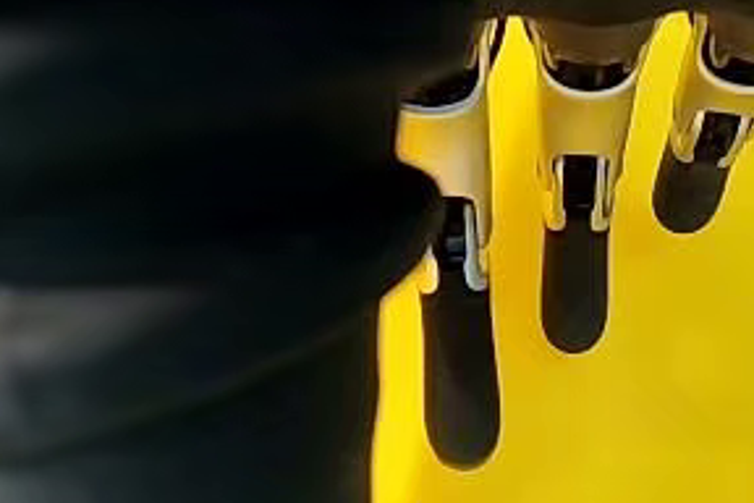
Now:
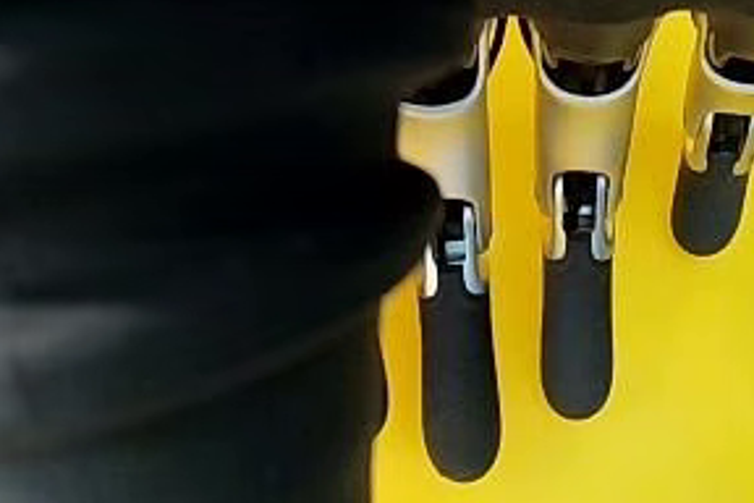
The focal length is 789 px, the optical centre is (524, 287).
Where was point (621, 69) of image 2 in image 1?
on the gripper
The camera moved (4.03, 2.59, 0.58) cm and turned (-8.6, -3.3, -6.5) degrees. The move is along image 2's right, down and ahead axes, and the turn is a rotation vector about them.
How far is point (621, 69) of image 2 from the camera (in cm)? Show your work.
Match in image 1: it moves with the camera, so can't triangulate
Estimated depth ~ 12.4 cm
